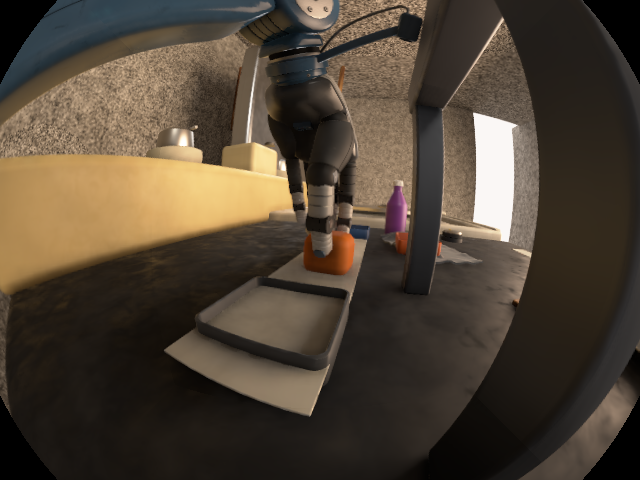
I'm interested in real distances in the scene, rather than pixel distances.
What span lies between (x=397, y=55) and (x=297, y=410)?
8.403ft

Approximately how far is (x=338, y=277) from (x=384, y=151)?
295.2 cm

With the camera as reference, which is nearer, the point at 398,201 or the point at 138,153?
the point at 398,201

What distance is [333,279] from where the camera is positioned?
245mm

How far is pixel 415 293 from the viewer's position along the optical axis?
25.1 cm

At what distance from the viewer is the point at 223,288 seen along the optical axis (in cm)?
24.9

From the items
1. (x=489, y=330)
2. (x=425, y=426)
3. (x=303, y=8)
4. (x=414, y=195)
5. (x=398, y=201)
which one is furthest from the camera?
(x=398, y=201)

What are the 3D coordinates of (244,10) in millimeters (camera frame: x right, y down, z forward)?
(-53, -162, 81)

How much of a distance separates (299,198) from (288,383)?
26.3 cm

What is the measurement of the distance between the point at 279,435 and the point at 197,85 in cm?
177.8

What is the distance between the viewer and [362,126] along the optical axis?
2759 mm

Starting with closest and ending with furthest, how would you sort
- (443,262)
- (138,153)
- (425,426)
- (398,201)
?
1. (425,426)
2. (443,262)
3. (398,201)
4. (138,153)

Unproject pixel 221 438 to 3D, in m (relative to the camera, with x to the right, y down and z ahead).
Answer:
(-0.050, 0.102, 0.068)

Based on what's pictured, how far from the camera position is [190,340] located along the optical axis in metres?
0.115

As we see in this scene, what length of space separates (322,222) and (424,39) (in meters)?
0.202

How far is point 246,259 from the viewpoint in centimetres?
37.5

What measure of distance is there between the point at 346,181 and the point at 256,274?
18.9 centimetres

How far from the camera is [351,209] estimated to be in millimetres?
318

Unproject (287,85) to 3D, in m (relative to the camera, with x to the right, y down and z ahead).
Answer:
(-0.031, -0.149, 0.168)

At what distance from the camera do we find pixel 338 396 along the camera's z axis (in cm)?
10.7

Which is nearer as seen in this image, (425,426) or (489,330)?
(425,426)

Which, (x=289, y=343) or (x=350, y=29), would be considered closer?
(x=289, y=343)

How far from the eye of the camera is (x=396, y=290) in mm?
267
